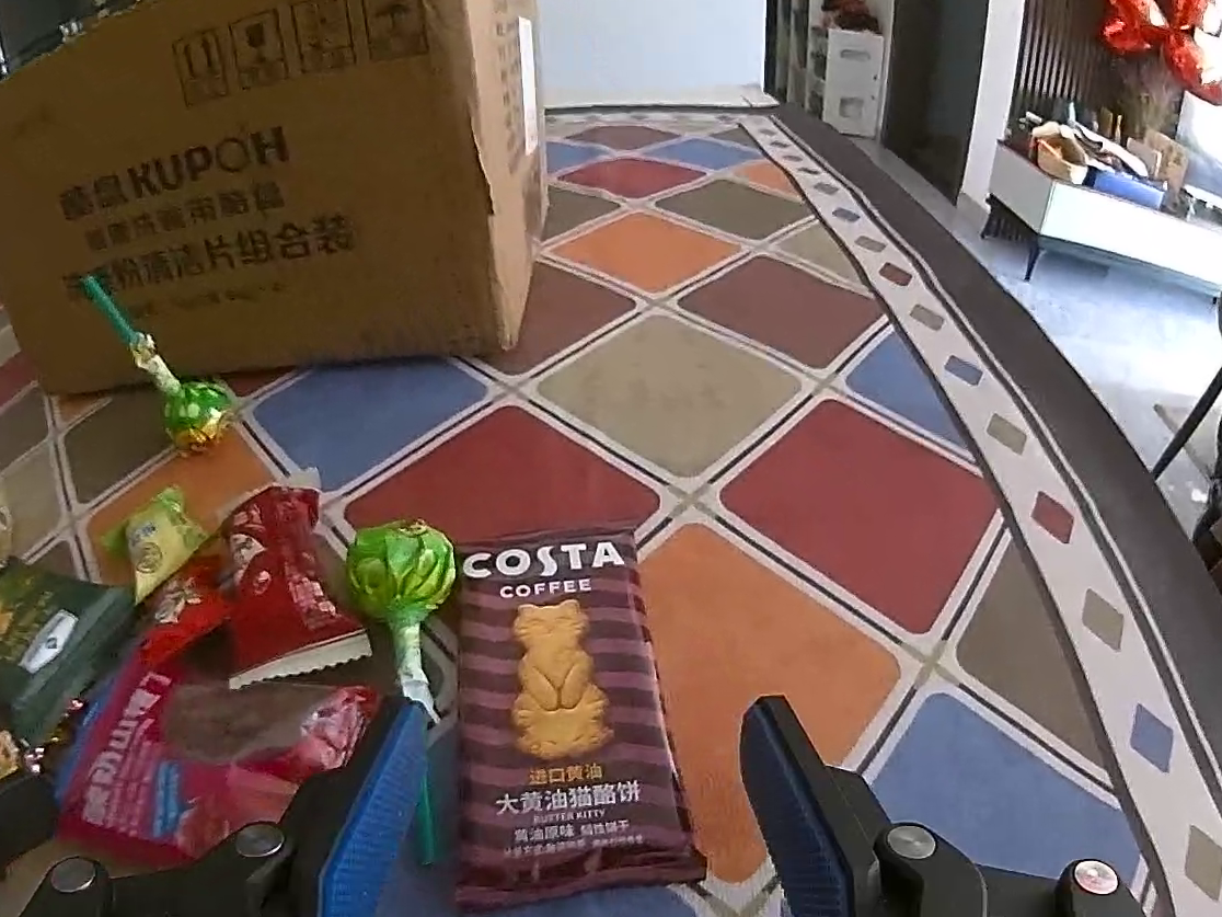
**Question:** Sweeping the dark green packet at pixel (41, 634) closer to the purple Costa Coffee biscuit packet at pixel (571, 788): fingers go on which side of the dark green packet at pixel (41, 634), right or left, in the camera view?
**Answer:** left

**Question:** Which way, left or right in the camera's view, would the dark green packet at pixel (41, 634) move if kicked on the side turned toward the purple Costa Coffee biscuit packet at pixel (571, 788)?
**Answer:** left

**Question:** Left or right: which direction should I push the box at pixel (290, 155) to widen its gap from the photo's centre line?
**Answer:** left

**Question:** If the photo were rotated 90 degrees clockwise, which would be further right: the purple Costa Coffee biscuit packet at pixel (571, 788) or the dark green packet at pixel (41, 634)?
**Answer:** the dark green packet

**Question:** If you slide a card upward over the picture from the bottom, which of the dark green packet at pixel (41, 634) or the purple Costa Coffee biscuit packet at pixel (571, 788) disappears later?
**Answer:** the dark green packet

